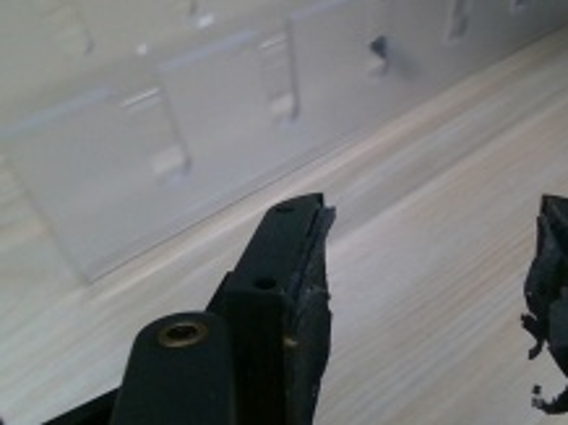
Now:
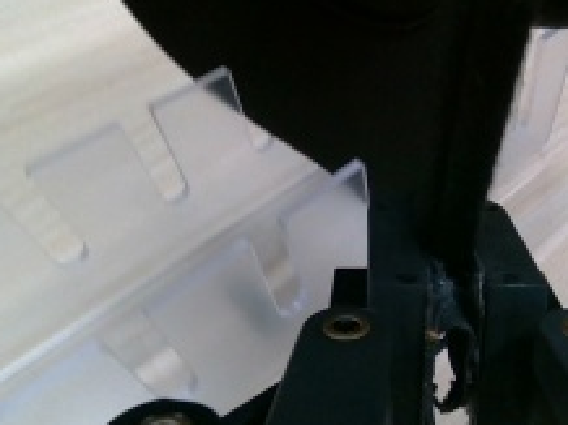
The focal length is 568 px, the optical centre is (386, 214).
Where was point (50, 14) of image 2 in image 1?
out of view
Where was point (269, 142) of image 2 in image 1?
out of view
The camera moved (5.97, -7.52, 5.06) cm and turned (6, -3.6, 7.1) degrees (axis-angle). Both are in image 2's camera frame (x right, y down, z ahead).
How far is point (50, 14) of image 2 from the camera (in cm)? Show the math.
Same point in image 1: out of view, so can't triangulate
Depth by eye: about 34.6 cm
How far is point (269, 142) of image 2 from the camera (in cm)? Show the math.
Same point in image 1: out of view, so can't triangulate
Depth by eye: about 21.5 cm
